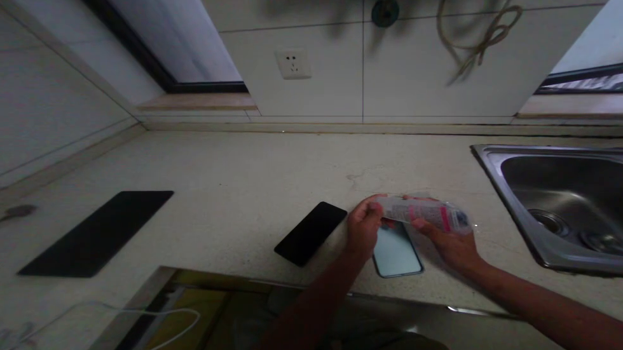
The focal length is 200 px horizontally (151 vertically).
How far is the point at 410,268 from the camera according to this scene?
324 mm

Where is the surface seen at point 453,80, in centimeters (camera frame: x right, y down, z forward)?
(37.5, -33.1, 45.4)

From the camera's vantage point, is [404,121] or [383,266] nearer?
[383,266]

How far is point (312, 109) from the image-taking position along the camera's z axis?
0.647m

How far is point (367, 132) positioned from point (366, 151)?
130mm

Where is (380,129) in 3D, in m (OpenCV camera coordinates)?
(0.240, -0.209, 0.639)

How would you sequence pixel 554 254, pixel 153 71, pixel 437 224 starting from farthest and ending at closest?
pixel 153 71
pixel 554 254
pixel 437 224

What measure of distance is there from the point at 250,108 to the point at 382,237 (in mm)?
687

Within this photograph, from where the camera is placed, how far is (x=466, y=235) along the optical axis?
246mm

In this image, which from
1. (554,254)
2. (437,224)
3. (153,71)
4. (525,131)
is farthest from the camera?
(153,71)

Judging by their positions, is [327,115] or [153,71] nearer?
[327,115]

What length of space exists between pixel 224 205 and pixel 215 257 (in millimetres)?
154

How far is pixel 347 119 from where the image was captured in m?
0.645

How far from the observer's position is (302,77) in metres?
0.560

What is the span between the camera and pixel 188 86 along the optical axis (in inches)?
36.27

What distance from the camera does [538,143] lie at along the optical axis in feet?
1.669

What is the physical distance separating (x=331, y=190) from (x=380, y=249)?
7.98 inches

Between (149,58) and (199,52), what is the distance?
0.184 meters

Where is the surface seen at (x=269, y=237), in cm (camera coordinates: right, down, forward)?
(-8.0, 17.0, 43.3)

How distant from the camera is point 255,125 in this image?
77.1 cm

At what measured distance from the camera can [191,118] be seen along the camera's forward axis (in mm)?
839

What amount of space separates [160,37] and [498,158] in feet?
4.383

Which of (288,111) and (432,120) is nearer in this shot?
(432,120)
